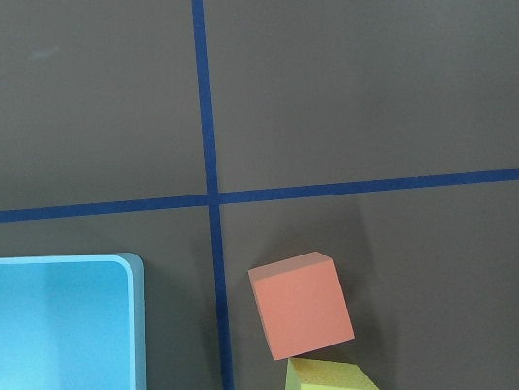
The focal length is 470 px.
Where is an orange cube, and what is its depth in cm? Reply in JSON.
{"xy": [299, 294], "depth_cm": 34.5}
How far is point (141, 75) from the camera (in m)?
0.42
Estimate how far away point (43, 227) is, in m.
0.41
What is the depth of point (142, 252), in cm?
40.8
